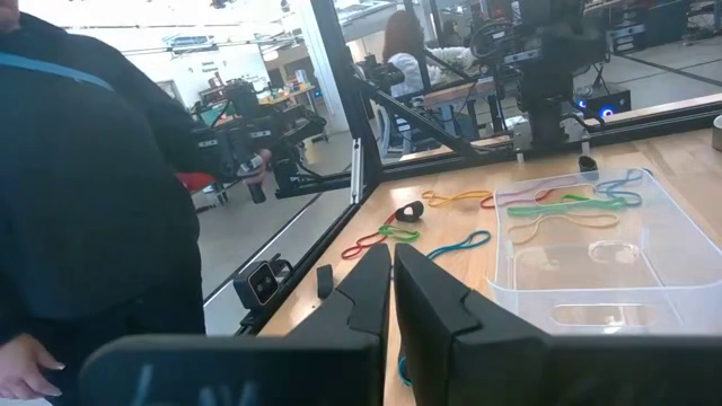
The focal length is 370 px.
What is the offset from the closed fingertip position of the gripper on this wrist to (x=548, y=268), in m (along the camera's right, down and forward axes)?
(0.189, 0.050, 0.268)

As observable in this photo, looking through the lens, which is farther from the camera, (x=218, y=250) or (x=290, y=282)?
(x=218, y=250)

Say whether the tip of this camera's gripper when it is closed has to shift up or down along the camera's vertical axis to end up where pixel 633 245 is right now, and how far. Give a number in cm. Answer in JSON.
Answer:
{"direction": "down", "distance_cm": 2.5}

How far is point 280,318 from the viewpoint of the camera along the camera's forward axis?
1.446 feet

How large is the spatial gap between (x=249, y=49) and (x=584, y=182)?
15.173ft

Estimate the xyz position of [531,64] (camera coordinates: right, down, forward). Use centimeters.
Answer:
(24.2, -19.1, 50.2)

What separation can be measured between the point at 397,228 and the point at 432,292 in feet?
1.67

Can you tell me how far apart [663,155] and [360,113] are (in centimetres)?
52.6

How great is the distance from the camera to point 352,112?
2.550 ft

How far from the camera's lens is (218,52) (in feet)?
14.05

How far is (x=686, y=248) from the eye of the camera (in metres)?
0.35

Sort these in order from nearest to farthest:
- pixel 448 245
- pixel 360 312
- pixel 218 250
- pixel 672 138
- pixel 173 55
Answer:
pixel 360 312
pixel 448 245
pixel 672 138
pixel 218 250
pixel 173 55

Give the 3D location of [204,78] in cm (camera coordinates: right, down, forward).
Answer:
(-178.9, -146.0, 425.9)

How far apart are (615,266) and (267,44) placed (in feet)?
15.81

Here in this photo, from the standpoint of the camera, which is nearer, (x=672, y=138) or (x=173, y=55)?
(x=672, y=138)

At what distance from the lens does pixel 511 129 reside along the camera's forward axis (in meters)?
0.69

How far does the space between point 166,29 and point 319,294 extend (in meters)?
4.60

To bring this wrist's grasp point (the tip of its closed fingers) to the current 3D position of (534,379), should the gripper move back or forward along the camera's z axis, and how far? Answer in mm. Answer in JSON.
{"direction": "back", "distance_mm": 69}

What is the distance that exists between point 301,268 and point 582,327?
363 mm

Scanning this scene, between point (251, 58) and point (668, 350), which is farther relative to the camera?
point (251, 58)

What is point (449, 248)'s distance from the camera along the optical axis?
47.1cm

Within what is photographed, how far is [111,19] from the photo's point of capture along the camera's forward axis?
3.80m

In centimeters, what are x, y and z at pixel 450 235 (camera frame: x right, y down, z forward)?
(13.0, 4.5, 50.9)

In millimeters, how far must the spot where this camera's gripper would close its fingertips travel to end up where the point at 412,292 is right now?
31

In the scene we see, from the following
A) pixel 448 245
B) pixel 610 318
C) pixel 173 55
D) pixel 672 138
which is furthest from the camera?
pixel 173 55

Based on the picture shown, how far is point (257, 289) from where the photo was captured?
17.98 inches

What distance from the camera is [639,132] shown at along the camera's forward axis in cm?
61.6
